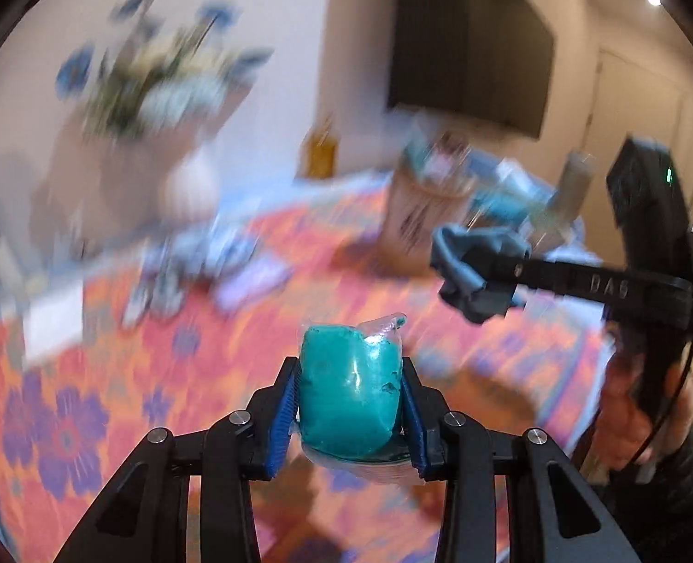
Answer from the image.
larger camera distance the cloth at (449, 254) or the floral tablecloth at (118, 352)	floral tablecloth
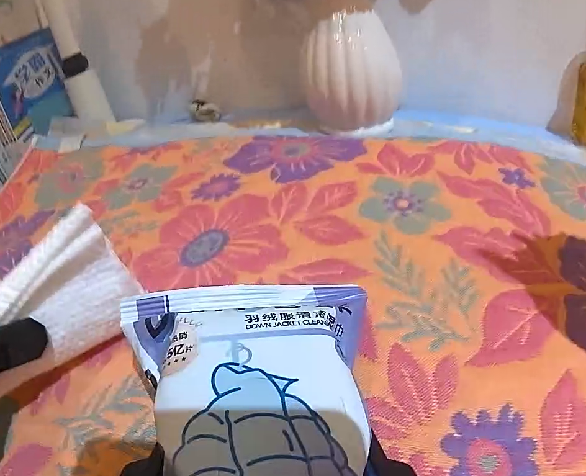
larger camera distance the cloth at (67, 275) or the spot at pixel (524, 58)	spot at pixel (524, 58)
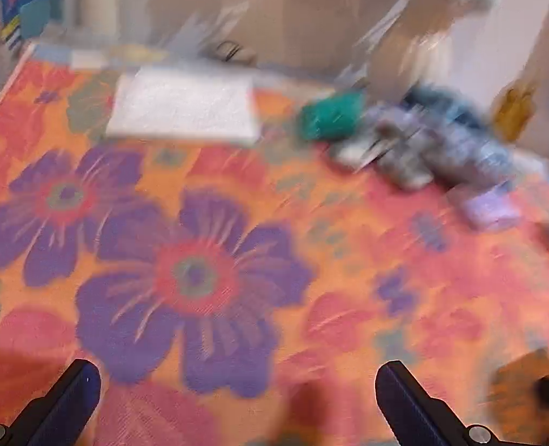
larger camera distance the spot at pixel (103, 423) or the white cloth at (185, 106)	white cloth at (185, 106)
